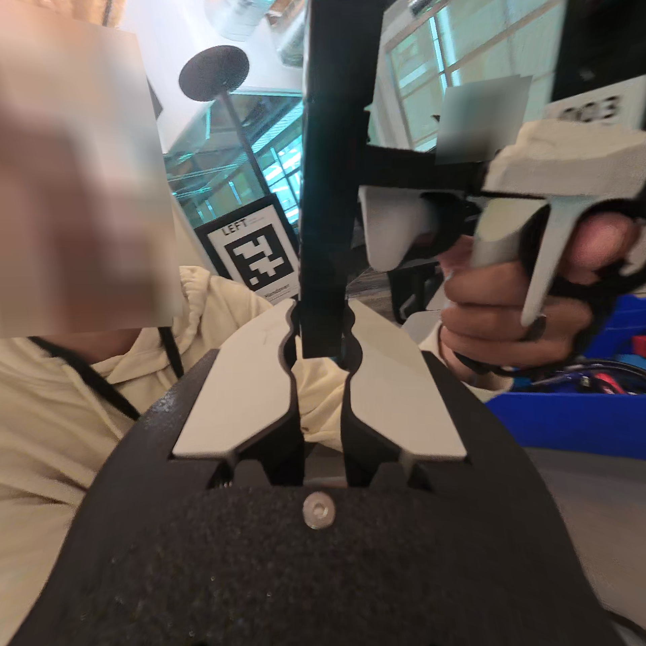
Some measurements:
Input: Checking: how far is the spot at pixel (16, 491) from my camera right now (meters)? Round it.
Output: ~0.27 m
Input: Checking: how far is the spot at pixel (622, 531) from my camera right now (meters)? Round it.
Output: ~0.26 m
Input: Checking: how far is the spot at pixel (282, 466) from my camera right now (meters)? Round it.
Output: ~0.43 m
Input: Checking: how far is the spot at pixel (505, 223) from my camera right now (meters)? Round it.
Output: ~0.14 m
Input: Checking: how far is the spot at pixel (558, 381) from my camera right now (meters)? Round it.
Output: ~0.39 m
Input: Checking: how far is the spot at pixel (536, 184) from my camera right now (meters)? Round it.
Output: ~0.06 m
